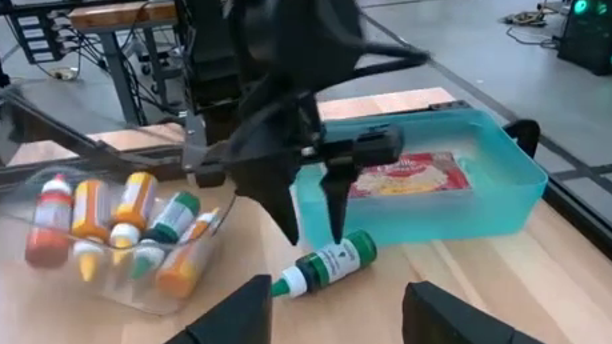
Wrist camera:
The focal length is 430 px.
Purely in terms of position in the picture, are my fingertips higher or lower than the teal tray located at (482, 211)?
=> lower
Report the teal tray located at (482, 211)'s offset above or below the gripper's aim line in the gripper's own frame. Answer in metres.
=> 0.091 down
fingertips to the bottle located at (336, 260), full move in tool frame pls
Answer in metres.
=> 0.022 right, 0.124 down, 0.276 forward
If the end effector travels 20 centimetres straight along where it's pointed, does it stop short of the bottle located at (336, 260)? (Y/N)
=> Y
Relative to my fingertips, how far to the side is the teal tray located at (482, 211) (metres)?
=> 0.173 right
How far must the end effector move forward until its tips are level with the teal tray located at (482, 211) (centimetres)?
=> 32.2
